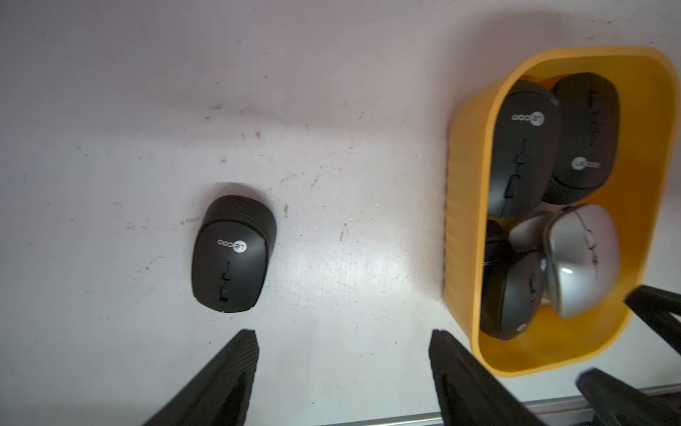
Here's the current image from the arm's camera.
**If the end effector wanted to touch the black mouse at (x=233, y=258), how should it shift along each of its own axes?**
left by 8.3 cm, down by 2.7 cm, forward by 8.6 cm

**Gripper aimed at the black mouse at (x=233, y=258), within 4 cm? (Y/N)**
N

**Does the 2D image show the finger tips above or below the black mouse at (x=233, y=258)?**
below

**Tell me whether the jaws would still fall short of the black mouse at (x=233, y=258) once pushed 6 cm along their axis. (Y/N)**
Y

